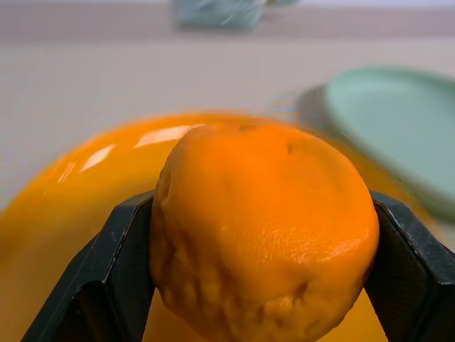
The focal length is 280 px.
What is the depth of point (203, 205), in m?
0.07
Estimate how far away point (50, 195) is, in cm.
14.2
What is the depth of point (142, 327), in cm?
7.4
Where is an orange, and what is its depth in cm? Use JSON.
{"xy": [264, 233], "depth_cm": 6.1}
